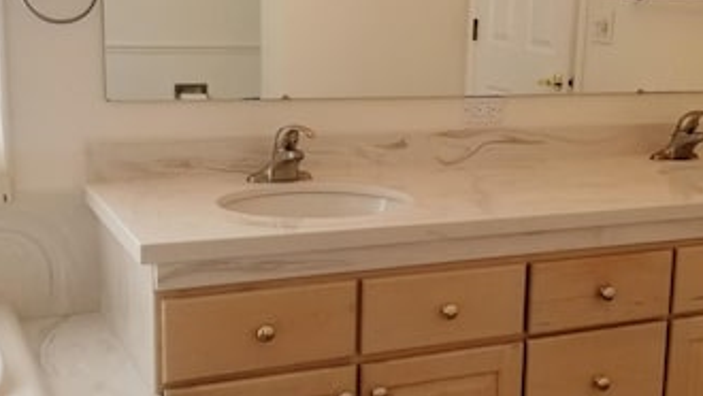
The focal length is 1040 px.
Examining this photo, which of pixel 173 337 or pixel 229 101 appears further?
pixel 229 101

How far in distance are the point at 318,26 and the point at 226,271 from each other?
2.63 feet

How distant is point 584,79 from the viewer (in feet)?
9.02

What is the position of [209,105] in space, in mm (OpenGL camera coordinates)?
(-315, 207, -2341)

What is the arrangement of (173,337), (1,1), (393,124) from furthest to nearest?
(393,124), (1,1), (173,337)

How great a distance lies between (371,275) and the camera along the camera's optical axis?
6.35 feet

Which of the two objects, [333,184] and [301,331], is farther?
[333,184]

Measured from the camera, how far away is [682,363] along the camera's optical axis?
2.27 metres

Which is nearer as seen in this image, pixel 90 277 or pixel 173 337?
pixel 173 337

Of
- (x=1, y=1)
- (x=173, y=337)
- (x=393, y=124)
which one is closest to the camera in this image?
(x=173, y=337)

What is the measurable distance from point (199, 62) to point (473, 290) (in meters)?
0.80

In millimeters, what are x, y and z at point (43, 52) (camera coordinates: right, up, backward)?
(-640, 304, -2199)

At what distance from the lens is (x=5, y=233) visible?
7.29 feet

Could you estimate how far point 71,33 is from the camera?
221 centimetres

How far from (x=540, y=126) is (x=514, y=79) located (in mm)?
147

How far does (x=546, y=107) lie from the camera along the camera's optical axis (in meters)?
2.71

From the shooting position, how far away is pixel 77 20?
221 centimetres

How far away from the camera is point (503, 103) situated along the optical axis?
2643 millimetres

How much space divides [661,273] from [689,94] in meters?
0.86

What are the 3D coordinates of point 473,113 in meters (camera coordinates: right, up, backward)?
(0.31, 0.21, -2.61)

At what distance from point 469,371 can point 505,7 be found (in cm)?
100

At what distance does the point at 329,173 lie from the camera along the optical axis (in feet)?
8.01

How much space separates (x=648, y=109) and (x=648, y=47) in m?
0.17
